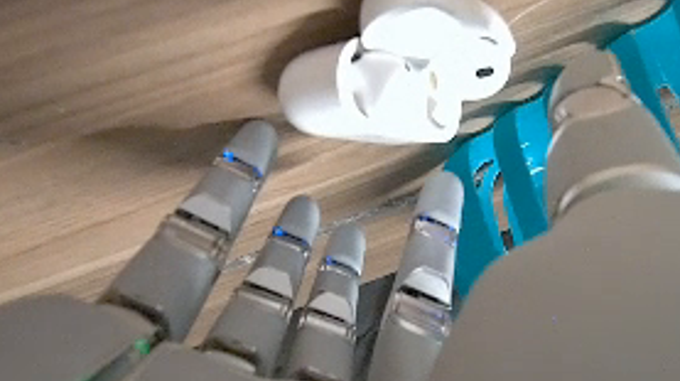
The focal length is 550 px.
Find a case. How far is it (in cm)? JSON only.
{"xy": [396, 57], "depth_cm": 13.5}
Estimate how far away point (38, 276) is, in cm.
23.6
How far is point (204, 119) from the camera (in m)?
0.166
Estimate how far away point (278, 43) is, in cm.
14.4
